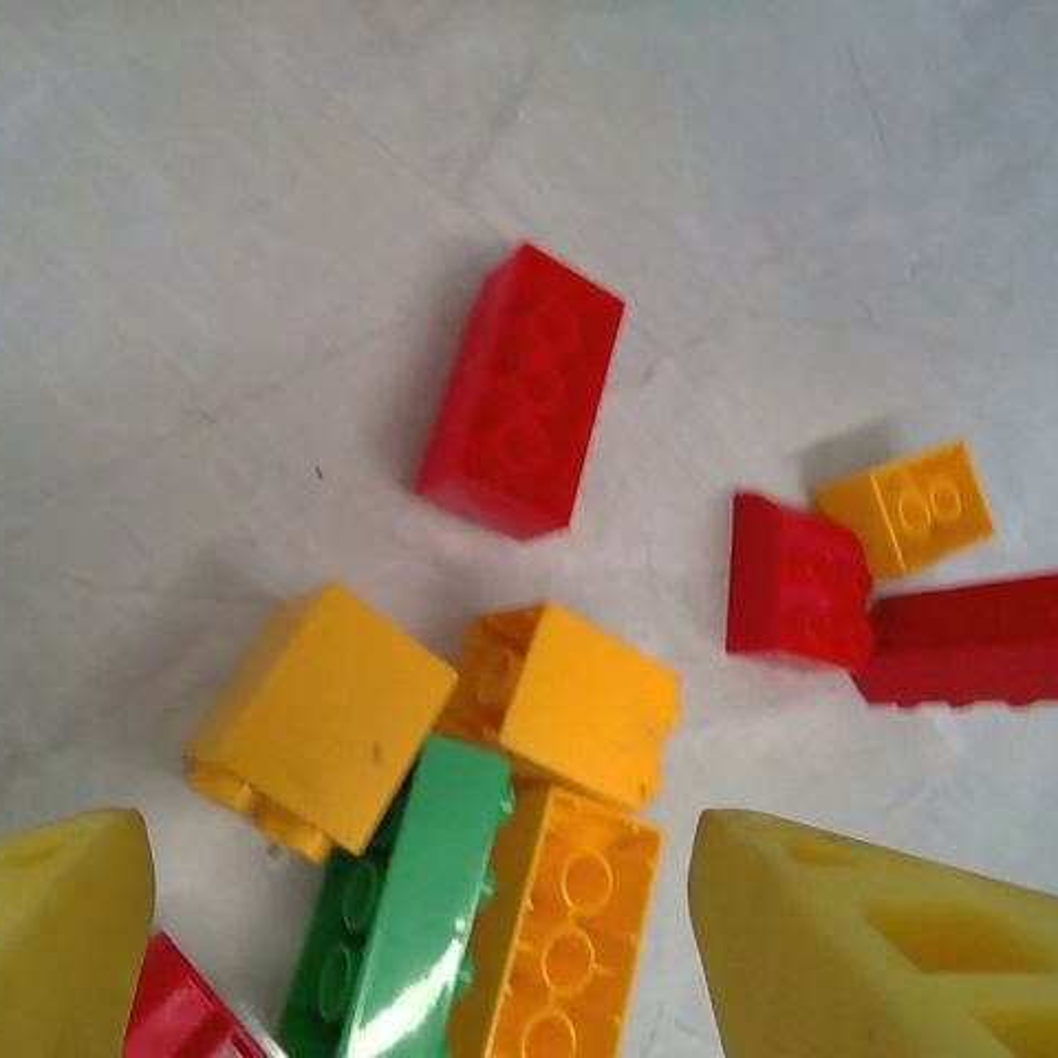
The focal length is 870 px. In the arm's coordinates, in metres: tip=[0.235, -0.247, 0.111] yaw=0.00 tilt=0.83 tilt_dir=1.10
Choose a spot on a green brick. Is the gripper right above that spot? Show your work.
Green brick: pixel (386, 964)
Where the gripper would land: (245, 824)
Offset right in the image ≈ 0.024 m
Offset up in the image ≈ -0.024 m
Image right, in the arm's axes = (cos(yaw), sin(yaw)) = (cos(0.00), sin(0.00)) = (1.000, 0.000)
Image up, in the arm's axes = (-sin(yaw), cos(yaw)) = (0.000, 1.000)
Move = offset right × image right + offset up × image up = 0.024 × (1.000, 0.000) + (-0.024) × (0.000, 1.000) = (0.024, -0.024) m
Goal = tip + move = (0.235, -0.247) + (0.024, -0.024) = (0.259, -0.271) m
Length of the move = √(0.024² + (-0.024)²) = 0.034 m
Lined up (within 0.02 m)? 0.034 ≥ 0.02, so no
